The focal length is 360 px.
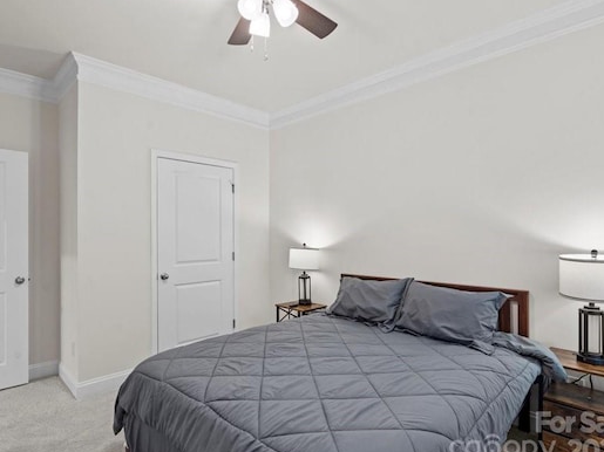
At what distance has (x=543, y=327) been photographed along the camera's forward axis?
248 centimetres

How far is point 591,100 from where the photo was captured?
2.34m

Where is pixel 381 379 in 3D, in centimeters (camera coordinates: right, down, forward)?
(37, 73, 173)

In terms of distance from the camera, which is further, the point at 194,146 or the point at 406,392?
the point at 194,146

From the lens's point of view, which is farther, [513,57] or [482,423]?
[513,57]

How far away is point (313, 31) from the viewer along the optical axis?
83.3 inches

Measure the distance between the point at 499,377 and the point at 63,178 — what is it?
3.62m

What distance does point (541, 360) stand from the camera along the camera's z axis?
216cm

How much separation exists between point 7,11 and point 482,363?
11.5 feet

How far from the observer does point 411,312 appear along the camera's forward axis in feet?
8.50

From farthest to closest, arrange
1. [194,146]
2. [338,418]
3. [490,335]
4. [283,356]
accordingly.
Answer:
1. [194,146]
2. [490,335]
3. [283,356]
4. [338,418]

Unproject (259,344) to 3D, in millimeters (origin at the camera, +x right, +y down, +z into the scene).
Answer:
(-258, 717, 2176)

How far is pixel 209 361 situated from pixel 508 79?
107 inches

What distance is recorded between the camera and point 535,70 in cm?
255

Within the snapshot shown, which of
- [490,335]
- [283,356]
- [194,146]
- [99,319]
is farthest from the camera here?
[194,146]

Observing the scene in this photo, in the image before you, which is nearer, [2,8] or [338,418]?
[338,418]

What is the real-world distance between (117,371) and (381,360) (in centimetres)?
234

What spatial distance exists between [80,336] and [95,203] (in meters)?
1.09

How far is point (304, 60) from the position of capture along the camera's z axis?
3.00 m

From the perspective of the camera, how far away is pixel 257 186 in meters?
4.30

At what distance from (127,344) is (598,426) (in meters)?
3.29

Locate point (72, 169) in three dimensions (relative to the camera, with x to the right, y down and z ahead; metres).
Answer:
(-1.93, -0.48, 2.96)

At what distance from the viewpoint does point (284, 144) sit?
4.26m
